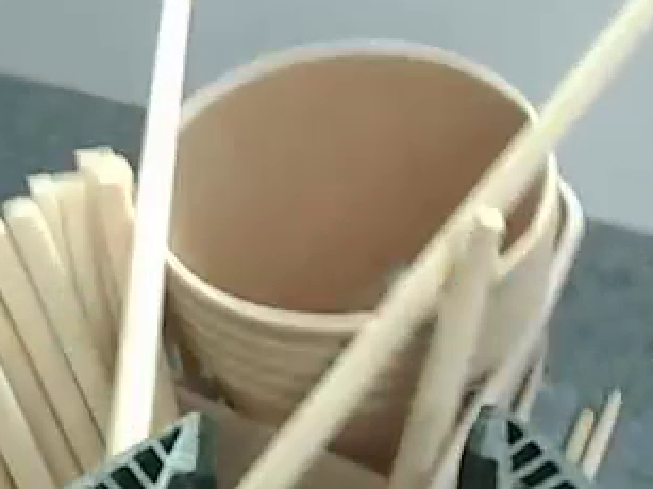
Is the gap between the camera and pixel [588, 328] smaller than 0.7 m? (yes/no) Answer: Yes
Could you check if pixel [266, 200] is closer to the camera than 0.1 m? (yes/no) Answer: No
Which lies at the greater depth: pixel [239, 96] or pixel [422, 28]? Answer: Pixel [422, 28]
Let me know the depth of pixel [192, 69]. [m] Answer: 0.483 m
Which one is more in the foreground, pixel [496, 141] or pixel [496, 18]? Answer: Pixel [496, 141]
